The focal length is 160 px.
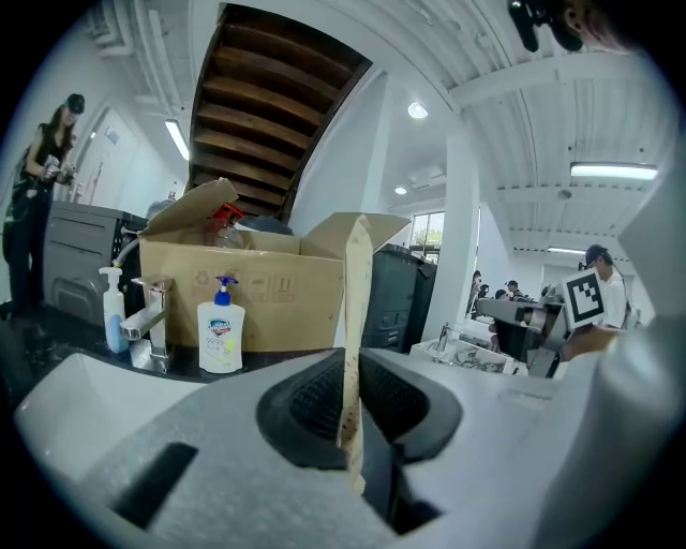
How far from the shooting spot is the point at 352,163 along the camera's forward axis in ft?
2.94

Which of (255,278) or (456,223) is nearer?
(255,278)

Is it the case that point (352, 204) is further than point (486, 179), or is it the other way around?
point (486, 179)

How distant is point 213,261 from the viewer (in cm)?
27.6

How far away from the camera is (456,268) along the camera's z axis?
108.9cm

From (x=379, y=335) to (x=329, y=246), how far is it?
70.8 cm

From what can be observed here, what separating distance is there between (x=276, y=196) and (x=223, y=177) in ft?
2.30

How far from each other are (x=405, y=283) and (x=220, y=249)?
1091 mm

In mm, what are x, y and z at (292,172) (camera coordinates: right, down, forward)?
(-615, -1134, 1595)

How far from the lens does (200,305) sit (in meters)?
0.24

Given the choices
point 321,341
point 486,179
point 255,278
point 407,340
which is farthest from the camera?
point 486,179

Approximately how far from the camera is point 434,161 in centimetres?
401.8

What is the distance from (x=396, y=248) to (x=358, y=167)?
52.9cm

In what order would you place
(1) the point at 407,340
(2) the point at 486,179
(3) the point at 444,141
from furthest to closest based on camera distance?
(3) the point at 444,141 > (2) the point at 486,179 > (1) the point at 407,340

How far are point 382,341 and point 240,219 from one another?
136.4 cm

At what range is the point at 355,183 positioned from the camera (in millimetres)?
819

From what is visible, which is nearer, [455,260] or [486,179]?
[455,260]

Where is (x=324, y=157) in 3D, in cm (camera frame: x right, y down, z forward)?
(-22.8, -116.7, 141.8)

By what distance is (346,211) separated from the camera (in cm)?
84.9

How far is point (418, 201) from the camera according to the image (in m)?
5.88

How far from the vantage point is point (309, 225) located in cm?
135.8

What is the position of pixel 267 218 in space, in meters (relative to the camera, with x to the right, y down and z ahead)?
(-0.614, -0.424, 1.143)

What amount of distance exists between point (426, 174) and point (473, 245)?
16.926ft
